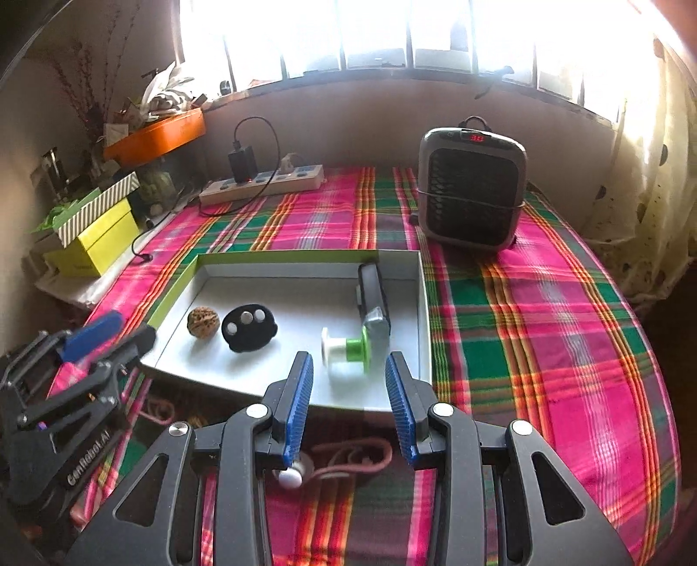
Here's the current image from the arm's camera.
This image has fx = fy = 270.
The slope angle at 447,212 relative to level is 85 deg.
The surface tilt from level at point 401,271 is 88 deg.
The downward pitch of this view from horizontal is 42 deg.
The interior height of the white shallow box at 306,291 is 31 millimetres.
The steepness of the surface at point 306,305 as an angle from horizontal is 2 deg.
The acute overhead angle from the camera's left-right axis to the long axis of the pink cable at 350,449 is 4 deg.
